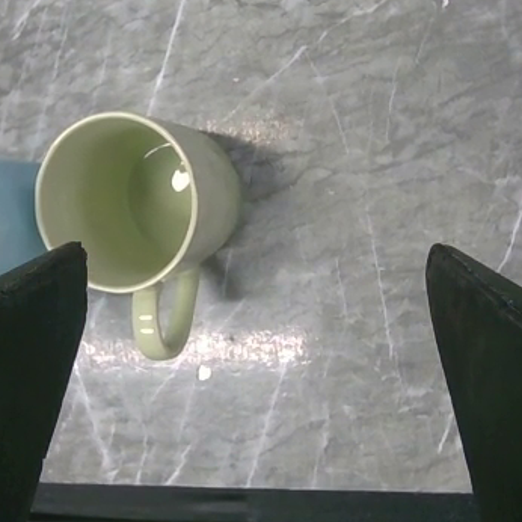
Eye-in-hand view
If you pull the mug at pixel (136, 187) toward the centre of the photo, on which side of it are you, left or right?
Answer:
right
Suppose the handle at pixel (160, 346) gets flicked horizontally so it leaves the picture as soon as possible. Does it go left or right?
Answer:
left
